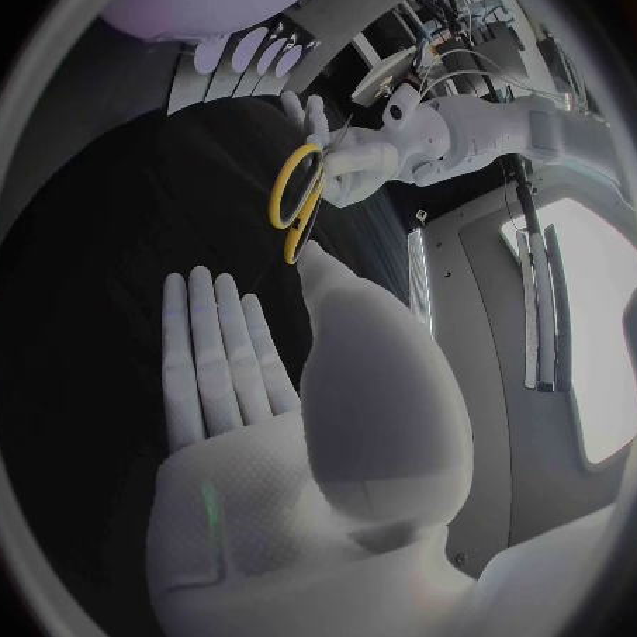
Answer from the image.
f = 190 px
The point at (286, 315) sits 28 inches from the camera.
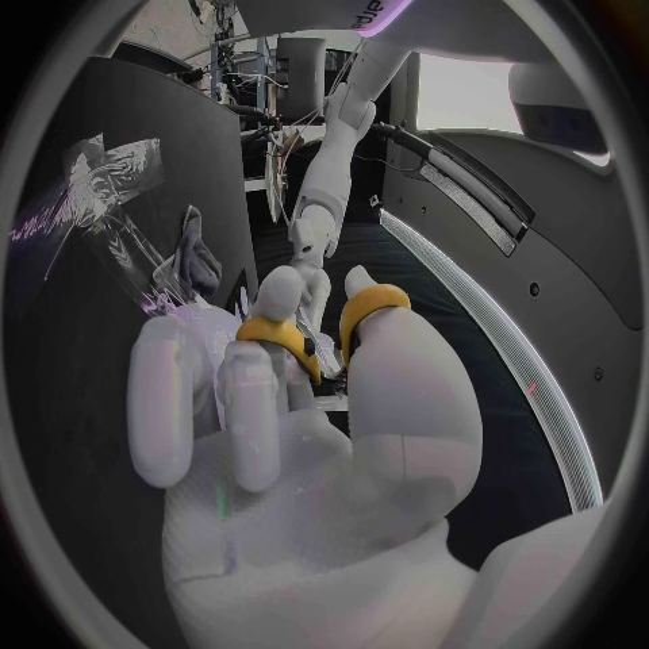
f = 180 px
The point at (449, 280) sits 60 inches from the camera.
